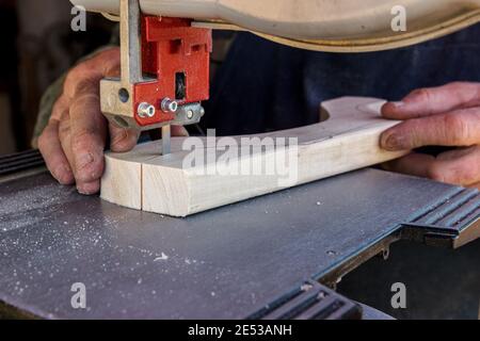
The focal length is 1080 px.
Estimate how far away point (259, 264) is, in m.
0.724
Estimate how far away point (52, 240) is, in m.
0.761
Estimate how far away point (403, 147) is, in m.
0.959
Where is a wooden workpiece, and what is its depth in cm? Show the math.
Position in the image: (219, 191)
Opposite edges: (101, 195), (396, 123)
Apparent size = √((396 − 101)² + (195 − 123)²) = 304 px
Physical size ≈ 23.5 cm
Depth = focal length × physical size / apparent size = 1080 × 23.5 / 304 = 83.5 cm
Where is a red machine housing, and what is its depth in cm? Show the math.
Position in the image: (172, 65)
Opposite edges: (160, 123), (182, 19)
Apparent size = √((182 − 160)² + (123 − 19)²) = 106 px
Physical size ≈ 7.8 cm
Depth = focal length × physical size / apparent size = 1080 × 7.8 / 106 = 79.5 cm
